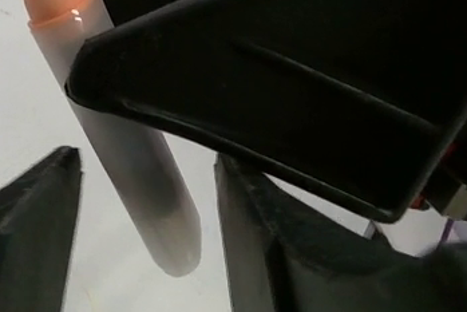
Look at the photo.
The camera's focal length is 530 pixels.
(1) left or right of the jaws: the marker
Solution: Left
